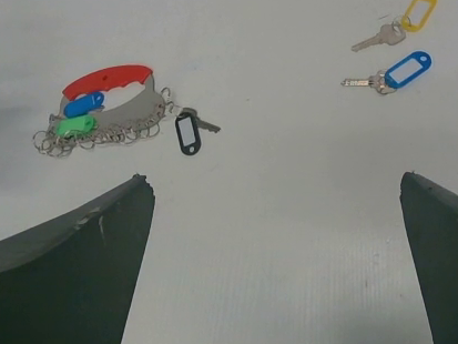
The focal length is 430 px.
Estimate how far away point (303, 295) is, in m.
0.36
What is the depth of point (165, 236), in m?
0.41
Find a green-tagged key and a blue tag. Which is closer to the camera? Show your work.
Green-tagged key: at (82, 124), depth ≈ 48.0 cm
Blue tag: at (415, 63), depth ≈ 40.3 cm
Depths: 40.3 < 48.0
Closer: blue tag
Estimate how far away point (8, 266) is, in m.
0.07
